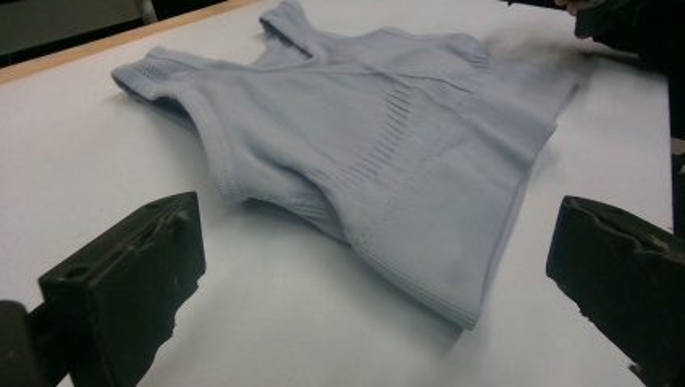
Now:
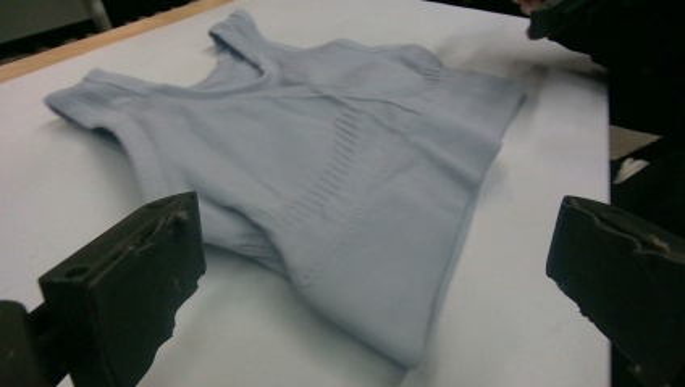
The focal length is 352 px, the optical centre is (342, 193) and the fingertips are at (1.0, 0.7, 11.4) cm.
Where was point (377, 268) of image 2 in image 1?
[430, 233]
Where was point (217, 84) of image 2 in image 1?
[268, 64]
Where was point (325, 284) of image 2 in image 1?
[381, 242]
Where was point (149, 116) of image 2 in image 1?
[210, 85]
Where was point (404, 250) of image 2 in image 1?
[457, 220]
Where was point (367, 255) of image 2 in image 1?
[421, 220]
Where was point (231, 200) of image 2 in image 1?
[289, 160]
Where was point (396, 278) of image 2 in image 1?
[450, 244]
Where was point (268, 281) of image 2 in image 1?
[320, 243]
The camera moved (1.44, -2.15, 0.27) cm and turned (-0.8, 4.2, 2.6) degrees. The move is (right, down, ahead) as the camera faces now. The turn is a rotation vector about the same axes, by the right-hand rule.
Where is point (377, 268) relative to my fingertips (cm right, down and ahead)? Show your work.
In image 1: (430, 233)
Lens distortion: small
Without the rotation = (430, 233) rotated by (0.8, -4.2, -2.6) degrees = (405, 224)
Shift in y = 224 - 268 = -44 px
Pixels from centre = 224 - 193 = 31 px
Depth = (focal length · move down - pixels from centre · move ahead) / shift = (352 · (-2.15) - 31 · 0.27) / (-44) = (-756.8 - 8.37) / (-44) = -765.17 / (-44) = 17.4 cm
Right of the camera = (x - centre x) · depth / focal length = (377 - 342) · 17.4 / 352 = 1.7 cm
Down from the camera = (y - centre y) · depth / focal length = (268 - 193) · 17.4 / 352 = 3.7 cm
Offset = (right, down, depth) - fingertips = (1.7, 3.7, 17.4) - (1.0, 0.7, 11.4) = (0.7, 3.0, 6.0) cm
Would closing now pinch that exact spot? no
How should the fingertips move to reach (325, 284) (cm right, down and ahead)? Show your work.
In image 1: (381, 242)
Lens distortion: small
Without the rotation = (381, 242) rotated by (0.8, -4.2, -2.6) degrees = (357, 236)
Shift in y = 236 - 284 = -48 px
Pixels from centre = 236 - 193 = 43 px
Depth = (focal length · move down - pixels from centre · move ahead) / shift = (352 · (-2.15) - 43 · 0.27) / (-48) = (-756.8 - 11.61) / (-48) = -768.41 / (-48) = 16.0 cm
Right of the camera = (x - centre x) · depth / focal length = (325 - 342) · 16.0 / 352 = -0.8 cm
Down from the camera = (y - centre y) · depth / focal length = (284 - 193) · 16.0 / 352 = 4.1 cm
Offset = (right, down, depth) - fingertips = (-0.8, 4.1, 16.0) - (1.0, 0.7, 11.4) = (-1.8, 3.4, 4.6) cm
Would closing now pinch that exact spot? no
